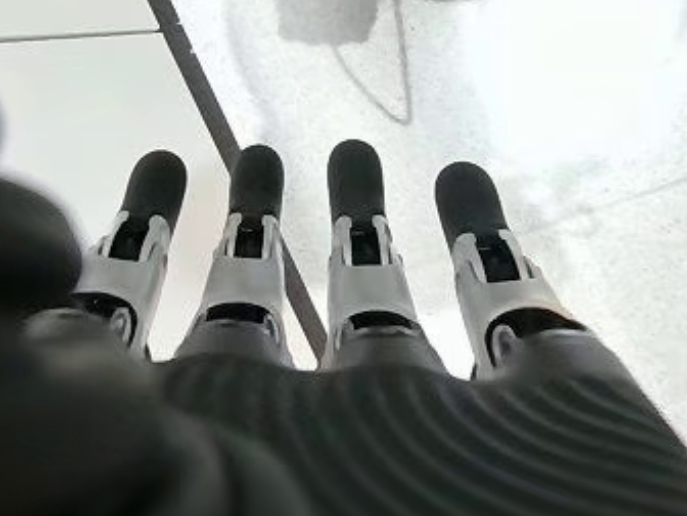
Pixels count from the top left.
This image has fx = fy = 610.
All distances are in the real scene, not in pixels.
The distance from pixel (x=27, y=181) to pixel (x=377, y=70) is 36.6 centimetres.
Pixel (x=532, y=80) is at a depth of 55.4 centimetres.
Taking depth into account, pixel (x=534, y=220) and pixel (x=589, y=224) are 4.6 centimetres apart.
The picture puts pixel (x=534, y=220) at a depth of 59.8 centimetres.
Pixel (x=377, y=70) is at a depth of 57.9 centimetres.
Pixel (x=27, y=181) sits 31.1 centimetres from the camera.
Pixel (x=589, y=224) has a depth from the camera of 59.0 centimetres.
